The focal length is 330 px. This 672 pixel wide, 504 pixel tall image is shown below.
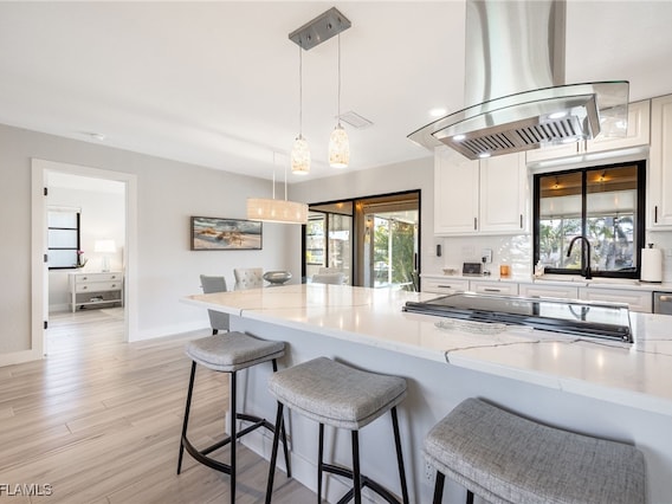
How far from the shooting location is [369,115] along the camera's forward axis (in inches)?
119

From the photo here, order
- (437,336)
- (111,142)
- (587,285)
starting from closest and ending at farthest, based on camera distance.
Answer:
(437,336) < (587,285) < (111,142)

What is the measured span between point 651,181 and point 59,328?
24.0ft

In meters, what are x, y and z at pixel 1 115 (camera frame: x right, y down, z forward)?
(-3.16, -1.30, 3.22)

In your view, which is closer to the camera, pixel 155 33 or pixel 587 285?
pixel 155 33

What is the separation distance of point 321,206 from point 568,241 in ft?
12.0

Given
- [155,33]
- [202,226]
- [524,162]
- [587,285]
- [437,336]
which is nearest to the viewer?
[437,336]

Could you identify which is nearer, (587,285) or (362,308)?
(362,308)

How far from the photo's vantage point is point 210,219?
16.6ft

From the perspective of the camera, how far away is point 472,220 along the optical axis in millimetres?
3576

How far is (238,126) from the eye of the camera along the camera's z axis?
10.9 feet

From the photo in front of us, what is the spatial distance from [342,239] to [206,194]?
88.9 inches

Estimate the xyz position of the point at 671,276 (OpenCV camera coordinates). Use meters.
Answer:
(2.85, 0.21, 2.65)

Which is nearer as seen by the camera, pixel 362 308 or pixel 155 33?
pixel 362 308

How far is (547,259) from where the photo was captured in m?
3.43

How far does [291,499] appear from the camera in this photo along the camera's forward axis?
162cm

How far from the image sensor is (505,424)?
954 millimetres

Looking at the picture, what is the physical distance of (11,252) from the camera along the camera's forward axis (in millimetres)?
3524

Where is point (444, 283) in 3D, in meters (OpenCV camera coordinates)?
(1.23, 0.35, 3.64)

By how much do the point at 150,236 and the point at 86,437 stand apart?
285 centimetres

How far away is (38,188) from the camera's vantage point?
3.66 m

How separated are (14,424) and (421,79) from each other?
377 cm

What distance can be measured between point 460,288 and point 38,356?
4632mm
